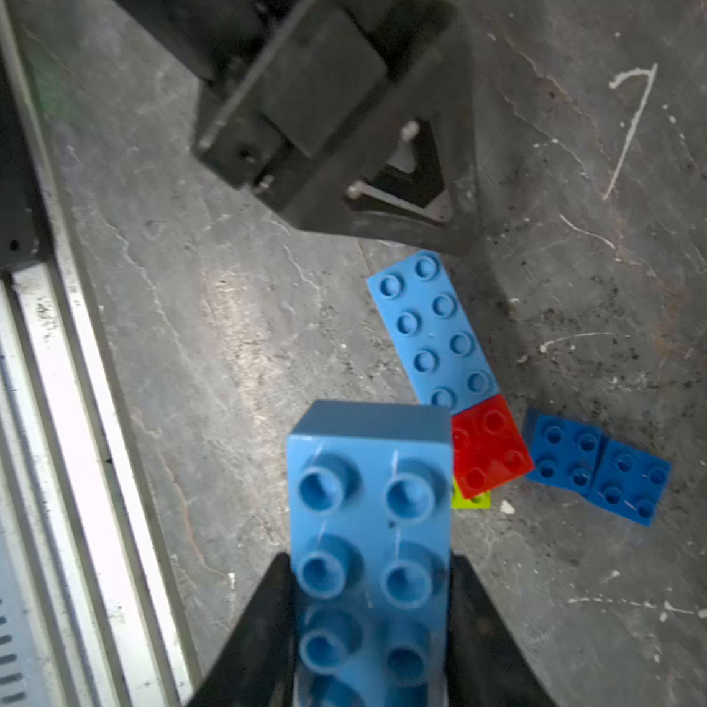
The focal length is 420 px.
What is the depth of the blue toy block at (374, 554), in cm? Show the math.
Real span ≈ 3.2 cm
Edge pixels: (291, 554), (448, 554)
Span in pixels = 448 − 291 = 157 px
Depth = focal length × real span / span in pixels = 420 × 3.2 / 157 = 8.6 cm
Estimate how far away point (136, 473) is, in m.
0.246
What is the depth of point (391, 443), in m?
0.080
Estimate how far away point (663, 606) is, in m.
0.224
